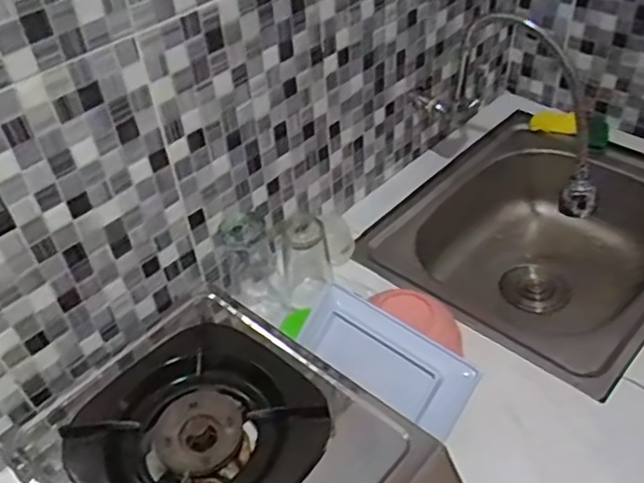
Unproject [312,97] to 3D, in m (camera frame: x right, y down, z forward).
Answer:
(-0.013, -0.189, 0.811)

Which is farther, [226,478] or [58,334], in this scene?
[58,334]

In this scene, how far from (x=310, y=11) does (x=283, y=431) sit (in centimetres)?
48.5

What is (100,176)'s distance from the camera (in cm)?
62.5

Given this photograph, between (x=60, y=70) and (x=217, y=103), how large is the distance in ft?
0.620

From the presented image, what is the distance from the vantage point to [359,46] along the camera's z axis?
2.744ft

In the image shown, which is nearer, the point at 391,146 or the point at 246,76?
the point at 246,76

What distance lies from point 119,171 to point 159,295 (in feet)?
0.613

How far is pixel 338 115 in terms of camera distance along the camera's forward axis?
0.870 metres

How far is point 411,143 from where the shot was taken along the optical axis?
104.0 cm

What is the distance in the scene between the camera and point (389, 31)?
0.869 metres

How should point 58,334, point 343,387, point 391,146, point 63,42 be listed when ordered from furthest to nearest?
point 391,146 → point 58,334 → point 343,387 → point 63,42

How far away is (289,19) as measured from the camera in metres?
0.716

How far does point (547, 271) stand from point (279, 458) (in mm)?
662

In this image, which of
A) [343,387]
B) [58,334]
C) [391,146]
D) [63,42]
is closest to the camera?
[63,42]

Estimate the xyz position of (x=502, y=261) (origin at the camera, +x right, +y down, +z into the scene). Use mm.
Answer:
(318, 36, 1096)

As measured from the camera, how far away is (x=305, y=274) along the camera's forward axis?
2.949 feet

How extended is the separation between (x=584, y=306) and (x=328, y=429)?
1.950ft

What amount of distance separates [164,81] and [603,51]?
752 millimetres

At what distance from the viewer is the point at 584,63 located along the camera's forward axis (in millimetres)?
1060

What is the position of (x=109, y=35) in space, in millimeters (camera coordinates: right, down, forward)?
(-195, -188, 565)

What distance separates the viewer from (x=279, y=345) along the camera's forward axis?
65.8 cm
